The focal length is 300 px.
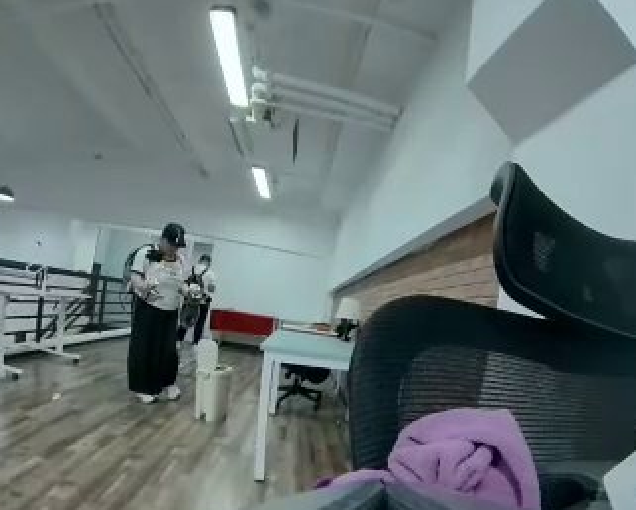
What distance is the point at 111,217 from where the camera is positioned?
512.7cm

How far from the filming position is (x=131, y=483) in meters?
1.127

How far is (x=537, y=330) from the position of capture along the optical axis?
0.219 metres

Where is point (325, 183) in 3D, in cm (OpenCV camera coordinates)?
(11.1, -113.0, 486.3)

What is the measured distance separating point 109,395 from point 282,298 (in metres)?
3.133

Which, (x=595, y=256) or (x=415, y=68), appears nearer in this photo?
(x=595, y=256)

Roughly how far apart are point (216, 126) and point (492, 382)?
4.732 metres

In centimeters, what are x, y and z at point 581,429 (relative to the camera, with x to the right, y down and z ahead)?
(25.0, 15.5, 18.1)

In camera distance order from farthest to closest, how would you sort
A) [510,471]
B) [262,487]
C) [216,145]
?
[216,145]
[262,487]
[510,471]

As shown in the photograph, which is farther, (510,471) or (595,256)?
(595,256)

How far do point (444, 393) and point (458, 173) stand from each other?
1234mm

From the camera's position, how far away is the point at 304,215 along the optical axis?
5350mm

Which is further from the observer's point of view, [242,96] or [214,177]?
[214,177]

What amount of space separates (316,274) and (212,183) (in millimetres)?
2538

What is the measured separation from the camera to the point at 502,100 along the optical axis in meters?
0.685

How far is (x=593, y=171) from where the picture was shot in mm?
440

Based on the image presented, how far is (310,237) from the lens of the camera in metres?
5.265

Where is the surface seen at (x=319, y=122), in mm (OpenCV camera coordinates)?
(-8, -1543, 3522)

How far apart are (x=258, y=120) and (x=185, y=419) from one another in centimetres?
295.0

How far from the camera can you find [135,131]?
4.539m

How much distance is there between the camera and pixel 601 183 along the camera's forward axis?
417 mm

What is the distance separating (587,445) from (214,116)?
464.7 centimetres

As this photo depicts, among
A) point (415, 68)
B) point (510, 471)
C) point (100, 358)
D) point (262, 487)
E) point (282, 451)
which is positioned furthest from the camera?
point (100, 358)
